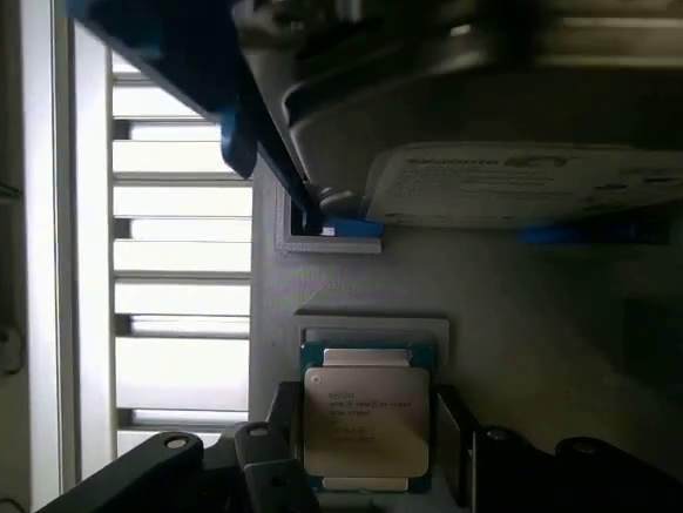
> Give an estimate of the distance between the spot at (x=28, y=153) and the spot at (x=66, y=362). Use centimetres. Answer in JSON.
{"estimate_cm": 8.8}
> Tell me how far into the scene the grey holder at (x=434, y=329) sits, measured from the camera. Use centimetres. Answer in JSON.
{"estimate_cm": 16.9}
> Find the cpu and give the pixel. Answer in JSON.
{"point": [366, 418]}
